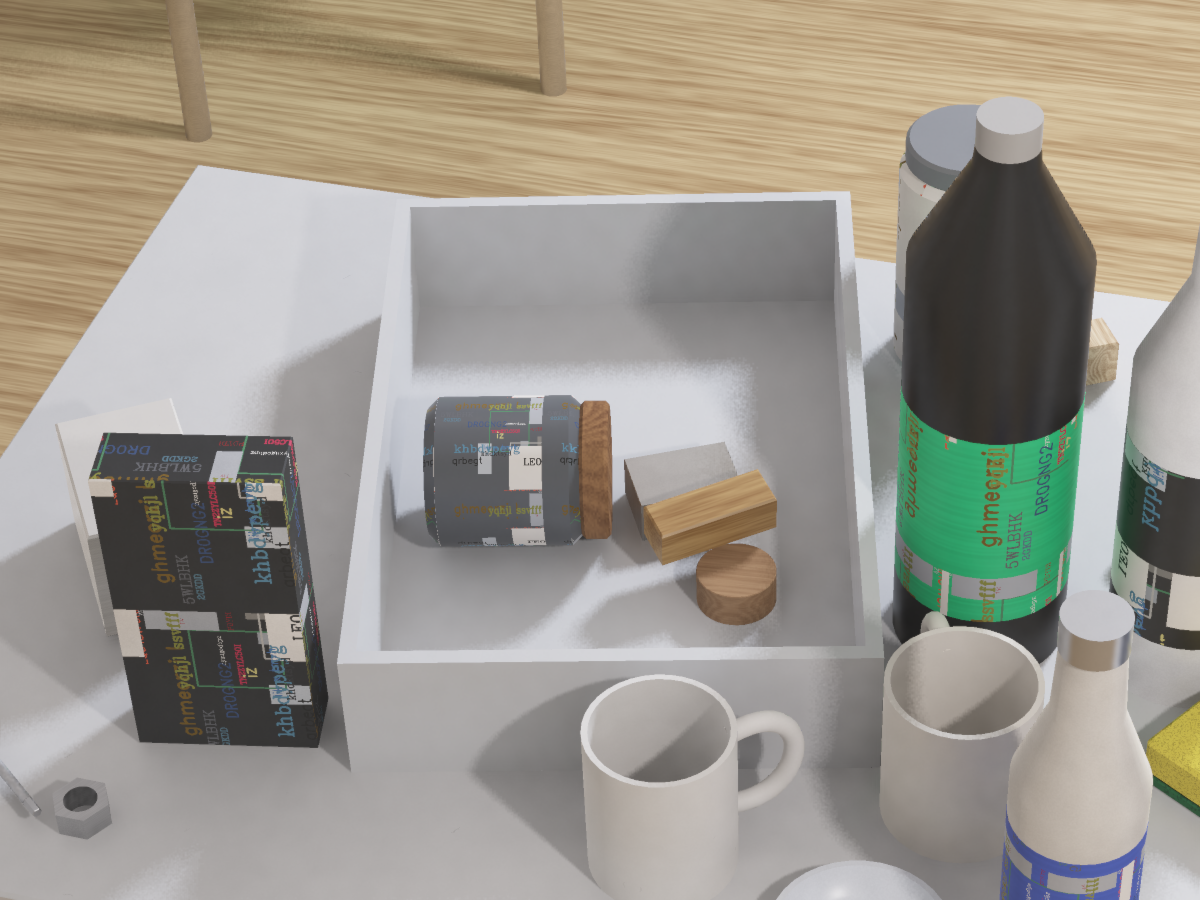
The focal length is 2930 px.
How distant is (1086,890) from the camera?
124.2 cm

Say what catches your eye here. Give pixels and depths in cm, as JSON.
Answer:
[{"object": "nut", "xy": [76, 799], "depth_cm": 143.2}, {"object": "cylinder", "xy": [736, 584], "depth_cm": 150.6}]

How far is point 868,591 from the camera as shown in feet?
4.667

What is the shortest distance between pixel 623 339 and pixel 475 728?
1.132 ft

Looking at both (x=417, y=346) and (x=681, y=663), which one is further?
(x=417, y=346)

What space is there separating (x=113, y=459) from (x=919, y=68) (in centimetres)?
191.5

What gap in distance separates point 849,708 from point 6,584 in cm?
46.4

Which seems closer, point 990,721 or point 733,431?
point 990,721

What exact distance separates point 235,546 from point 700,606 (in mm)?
268

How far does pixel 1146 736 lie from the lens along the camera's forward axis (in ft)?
4.741

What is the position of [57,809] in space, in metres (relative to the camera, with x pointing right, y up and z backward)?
(-0.262, -0.174, -1.416)

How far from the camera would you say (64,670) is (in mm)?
1509

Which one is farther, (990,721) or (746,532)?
(746,532)

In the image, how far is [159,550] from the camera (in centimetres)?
137.9

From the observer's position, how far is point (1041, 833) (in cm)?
122.9

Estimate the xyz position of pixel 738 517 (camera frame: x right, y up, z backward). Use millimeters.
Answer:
(72, -35, -1517)

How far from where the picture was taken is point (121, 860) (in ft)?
4.618

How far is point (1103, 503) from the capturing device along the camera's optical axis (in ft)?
5.175
